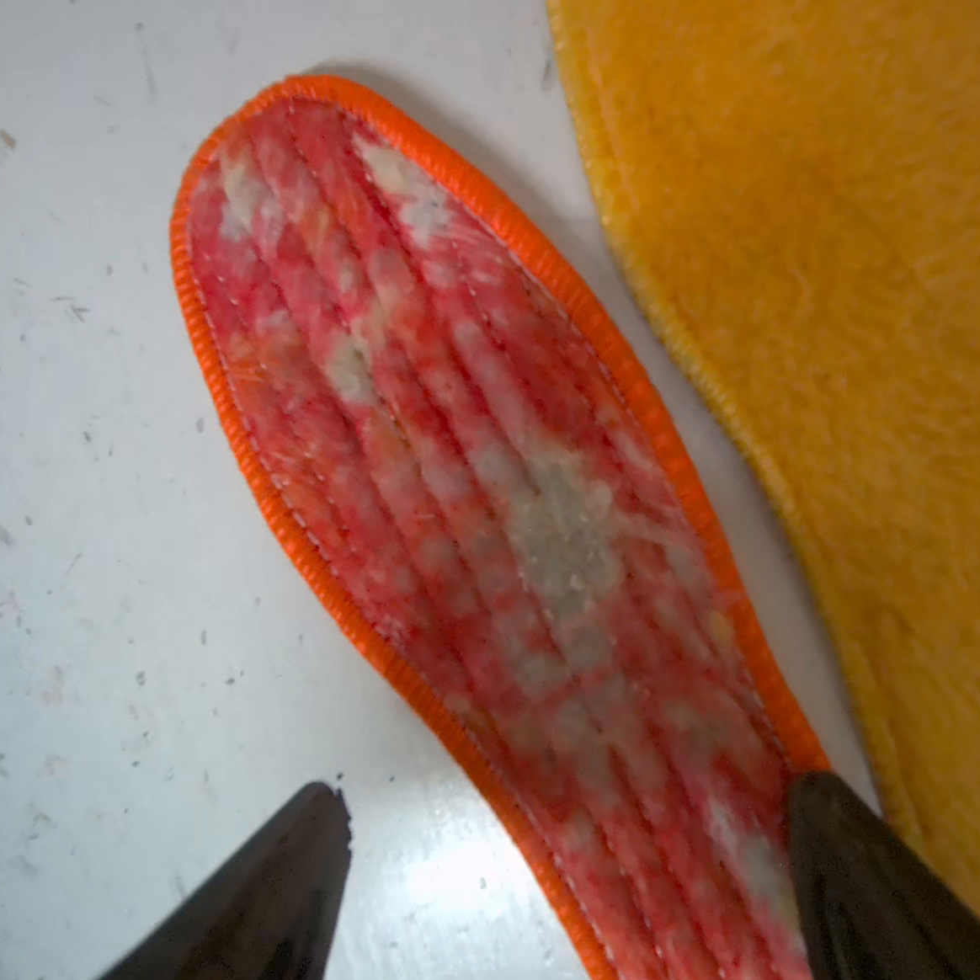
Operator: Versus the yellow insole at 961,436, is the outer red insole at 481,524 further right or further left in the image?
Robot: Left.
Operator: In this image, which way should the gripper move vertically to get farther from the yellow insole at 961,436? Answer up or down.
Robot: Down.
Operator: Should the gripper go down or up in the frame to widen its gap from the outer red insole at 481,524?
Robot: Down.
